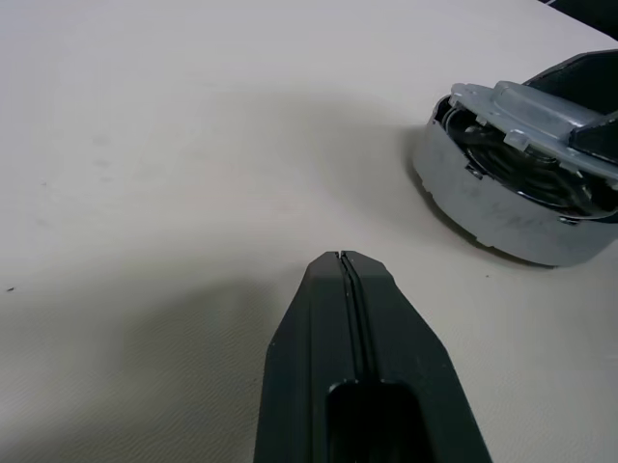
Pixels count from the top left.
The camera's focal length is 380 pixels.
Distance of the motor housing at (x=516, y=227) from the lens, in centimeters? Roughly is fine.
I'd say 14 cm.

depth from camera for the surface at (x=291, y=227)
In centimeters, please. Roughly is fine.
Around 14 cm.

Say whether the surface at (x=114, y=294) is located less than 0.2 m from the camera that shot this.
Yes

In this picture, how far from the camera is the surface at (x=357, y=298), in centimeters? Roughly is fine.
That's 7 cm.

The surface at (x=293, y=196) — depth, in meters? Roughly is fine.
Its depth is about 0.15 m.

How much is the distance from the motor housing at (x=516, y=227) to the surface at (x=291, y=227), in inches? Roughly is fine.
They're about 3 in apart.

